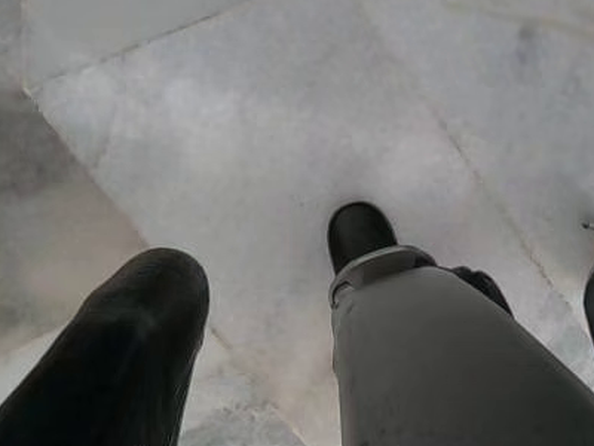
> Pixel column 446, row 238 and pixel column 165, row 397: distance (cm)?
53.6 cm.
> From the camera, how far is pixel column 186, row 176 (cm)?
59.9 cm.
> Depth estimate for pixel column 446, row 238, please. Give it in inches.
23.2 in.
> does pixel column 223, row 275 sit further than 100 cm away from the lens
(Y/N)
N.
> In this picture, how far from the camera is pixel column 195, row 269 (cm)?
10.2 cm.
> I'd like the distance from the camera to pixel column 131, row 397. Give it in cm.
6.9 cm.
